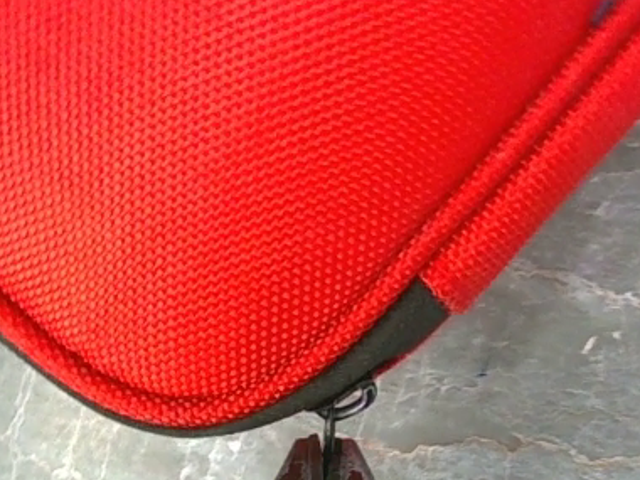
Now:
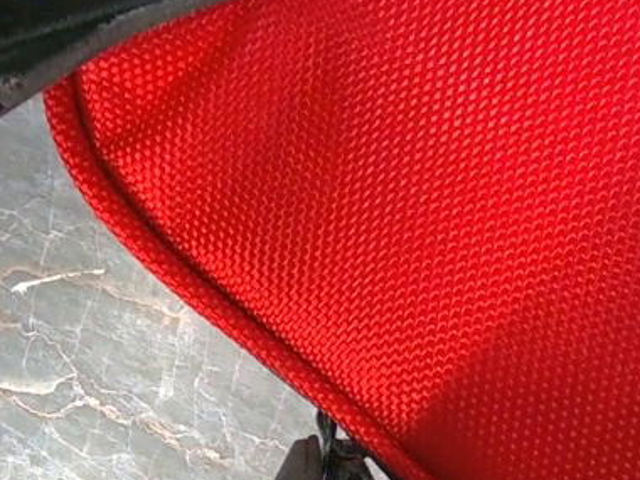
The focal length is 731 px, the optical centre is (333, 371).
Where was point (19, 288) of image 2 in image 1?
out of view
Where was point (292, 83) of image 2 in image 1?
out of view
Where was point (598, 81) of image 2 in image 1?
out of view
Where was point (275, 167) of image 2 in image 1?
out of view
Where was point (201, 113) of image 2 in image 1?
out of view
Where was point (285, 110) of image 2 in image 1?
out of view
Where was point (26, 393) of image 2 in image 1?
out of view
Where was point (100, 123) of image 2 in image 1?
out of view
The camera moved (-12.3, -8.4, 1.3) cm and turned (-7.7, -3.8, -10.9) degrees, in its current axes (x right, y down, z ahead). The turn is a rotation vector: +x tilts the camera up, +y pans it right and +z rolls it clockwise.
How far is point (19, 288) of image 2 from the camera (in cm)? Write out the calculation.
Same point in image 1: out of view, so can't triangulate
Depth by eye ≈ 23.0 cm
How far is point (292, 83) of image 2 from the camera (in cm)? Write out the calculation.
Same point in image 1: out of view, so can't triangulate
Depth by eye ≈ 10.9 cm
